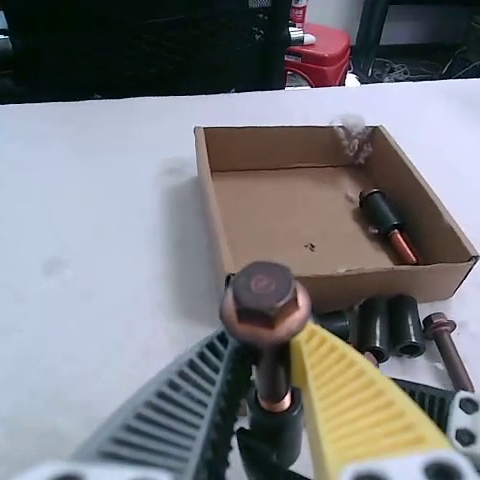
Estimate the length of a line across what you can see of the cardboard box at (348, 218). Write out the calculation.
True span ≈ 17.1 cm
Edges: (208, 220), (451, 217)
Span in the image = sqrt((451 - 208)^2 + (220 - 217)^2) = 243 px
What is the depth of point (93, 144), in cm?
38.9
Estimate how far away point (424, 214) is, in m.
0.340
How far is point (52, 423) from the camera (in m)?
0.220
